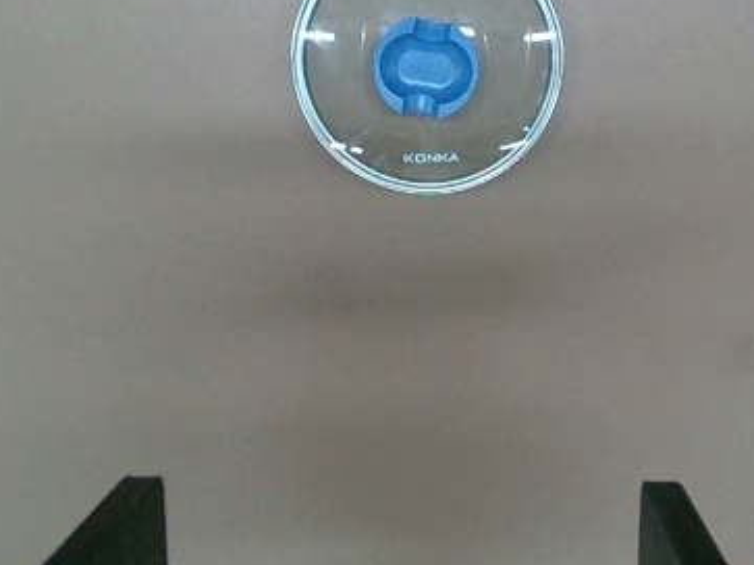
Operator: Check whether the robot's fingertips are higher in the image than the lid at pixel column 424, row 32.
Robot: No.
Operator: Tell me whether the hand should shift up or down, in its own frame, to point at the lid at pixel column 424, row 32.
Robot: Up.
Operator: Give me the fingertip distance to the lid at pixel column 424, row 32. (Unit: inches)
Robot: 14 in.
